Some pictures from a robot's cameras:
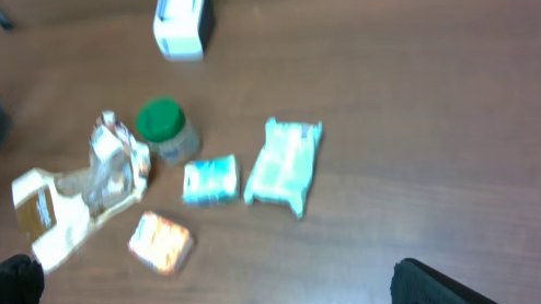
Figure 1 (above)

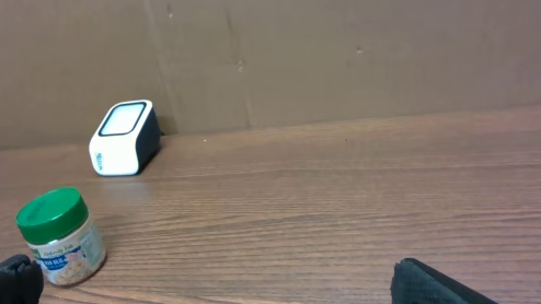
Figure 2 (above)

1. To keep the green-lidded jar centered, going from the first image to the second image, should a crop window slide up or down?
down
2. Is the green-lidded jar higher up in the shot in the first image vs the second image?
yes
